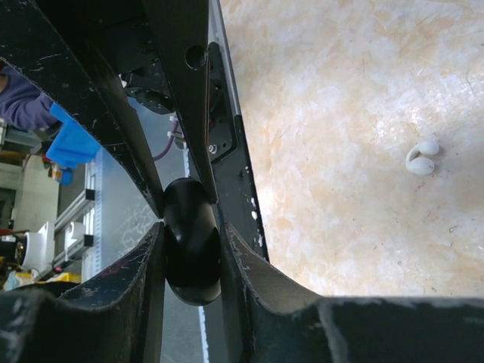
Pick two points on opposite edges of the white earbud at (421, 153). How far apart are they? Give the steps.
Real span ≈ 2.7 cm
Opposite edges: (417, 174), (425, 140)
Span in the image = sqrt((425 - 417)^2 + (174 - 140)^2) = 35 px
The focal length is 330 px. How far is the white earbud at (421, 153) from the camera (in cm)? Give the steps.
Distance from the camera = focal length * real span / span in the image = 330 * 2.7 / 35 = 25.5 cm
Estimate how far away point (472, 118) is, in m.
0.241
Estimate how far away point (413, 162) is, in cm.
25.6
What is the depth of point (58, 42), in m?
0.095
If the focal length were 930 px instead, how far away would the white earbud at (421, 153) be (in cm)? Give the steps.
Distance from the camera = focal length * real span / span in the image = 930 * 2.7 / 35 = 71.7 cm
